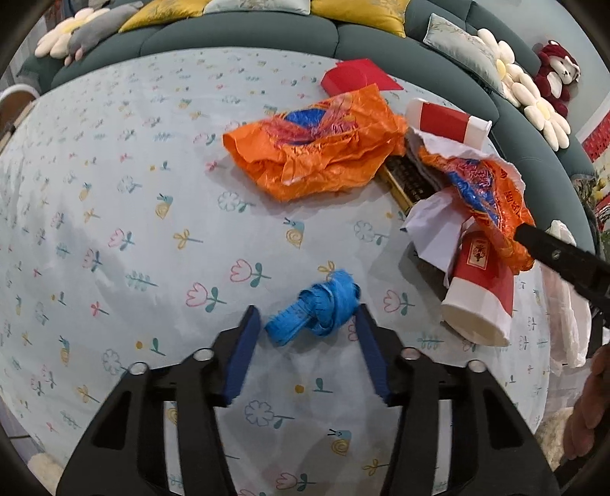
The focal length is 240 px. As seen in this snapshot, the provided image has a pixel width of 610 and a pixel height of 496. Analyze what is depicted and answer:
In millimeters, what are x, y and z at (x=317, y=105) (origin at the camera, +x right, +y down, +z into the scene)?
(10, -124, 179)

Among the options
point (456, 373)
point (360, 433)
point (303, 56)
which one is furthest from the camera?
point (303, 56)

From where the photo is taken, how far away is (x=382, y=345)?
0.08 meters

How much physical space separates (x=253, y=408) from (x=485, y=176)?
0.689ft

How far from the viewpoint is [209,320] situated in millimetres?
119

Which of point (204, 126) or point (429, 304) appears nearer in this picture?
point (429, 304)

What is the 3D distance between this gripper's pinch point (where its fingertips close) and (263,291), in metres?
0.03

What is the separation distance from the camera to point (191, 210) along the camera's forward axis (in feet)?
0.47

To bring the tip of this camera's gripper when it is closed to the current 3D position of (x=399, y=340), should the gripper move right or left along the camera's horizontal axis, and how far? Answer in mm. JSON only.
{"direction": "right", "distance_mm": 38}

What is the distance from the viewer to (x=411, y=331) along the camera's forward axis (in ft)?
0.44

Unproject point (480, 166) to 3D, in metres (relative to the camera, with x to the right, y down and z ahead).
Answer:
(0.127, -0.059, 0.129)

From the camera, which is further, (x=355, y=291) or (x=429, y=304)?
(x=429, y=304)

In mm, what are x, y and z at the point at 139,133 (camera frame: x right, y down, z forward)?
(-162, -111, 166)

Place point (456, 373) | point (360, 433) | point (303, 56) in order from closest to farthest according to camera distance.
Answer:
point (456, 373), point (360, 433), point (303, 56)

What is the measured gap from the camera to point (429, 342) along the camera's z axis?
0.440 feet

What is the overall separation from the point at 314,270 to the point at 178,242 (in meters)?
0.09

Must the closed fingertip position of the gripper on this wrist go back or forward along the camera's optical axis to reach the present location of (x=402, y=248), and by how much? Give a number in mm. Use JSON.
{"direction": "forward", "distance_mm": 29}

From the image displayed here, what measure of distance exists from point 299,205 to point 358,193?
0.155 ft

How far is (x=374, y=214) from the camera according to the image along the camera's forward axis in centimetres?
16.7

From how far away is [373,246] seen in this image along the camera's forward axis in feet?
0.51

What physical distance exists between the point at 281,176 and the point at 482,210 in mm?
125

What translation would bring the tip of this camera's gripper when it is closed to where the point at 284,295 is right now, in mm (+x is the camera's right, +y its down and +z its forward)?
(-12, -7, 2)

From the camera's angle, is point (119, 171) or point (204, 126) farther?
point (204, 126)

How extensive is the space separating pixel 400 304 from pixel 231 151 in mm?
155

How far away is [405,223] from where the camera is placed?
5.38 inches

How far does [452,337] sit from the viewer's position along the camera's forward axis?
13.8 centimetres
